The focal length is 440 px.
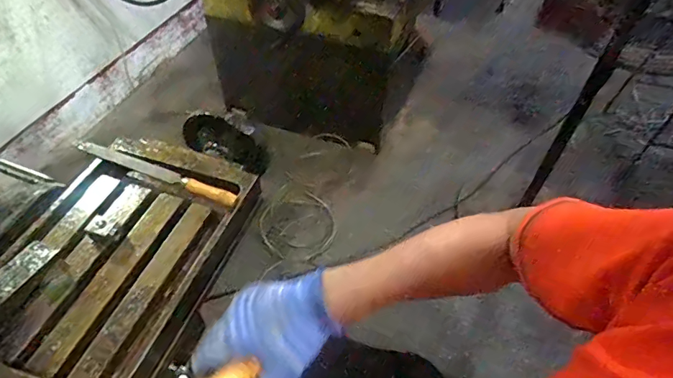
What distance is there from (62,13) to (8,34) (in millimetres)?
212

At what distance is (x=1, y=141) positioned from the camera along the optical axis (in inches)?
65.23

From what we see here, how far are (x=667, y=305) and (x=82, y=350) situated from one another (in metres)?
0.533

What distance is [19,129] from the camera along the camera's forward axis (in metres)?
1.706

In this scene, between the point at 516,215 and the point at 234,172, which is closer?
the point at 516,215

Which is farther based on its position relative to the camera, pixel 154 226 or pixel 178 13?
pixel 178 13

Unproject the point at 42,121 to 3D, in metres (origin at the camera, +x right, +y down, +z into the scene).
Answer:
(-1.185, -0.273, 1.783)

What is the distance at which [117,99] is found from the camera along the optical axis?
2.051 metres

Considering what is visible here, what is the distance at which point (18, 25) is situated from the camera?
1536 millimetres

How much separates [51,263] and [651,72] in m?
0.616

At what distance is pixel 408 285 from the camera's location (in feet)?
1.355

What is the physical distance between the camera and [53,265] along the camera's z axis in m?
0.520

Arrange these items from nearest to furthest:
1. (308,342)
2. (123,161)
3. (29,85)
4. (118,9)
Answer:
1. (308,342)
2. (123,161)
3. (29,85)
4. (118,9)

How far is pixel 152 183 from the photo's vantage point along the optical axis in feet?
2.121

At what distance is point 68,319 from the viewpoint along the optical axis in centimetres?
49.9

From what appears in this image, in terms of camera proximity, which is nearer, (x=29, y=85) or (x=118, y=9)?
(x=29, y=85)

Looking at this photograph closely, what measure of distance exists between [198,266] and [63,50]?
1595 millimetres

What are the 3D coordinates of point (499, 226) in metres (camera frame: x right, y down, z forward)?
(0.149, 0.035, 0.406)

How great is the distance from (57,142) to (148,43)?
2.314ft

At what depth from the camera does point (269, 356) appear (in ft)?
1.208

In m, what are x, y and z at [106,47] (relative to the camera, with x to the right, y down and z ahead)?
(-1.001, -0.619, 1.930)

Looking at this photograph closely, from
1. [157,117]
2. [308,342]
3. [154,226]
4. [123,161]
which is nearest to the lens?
[308,342]

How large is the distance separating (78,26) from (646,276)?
80.19 inches
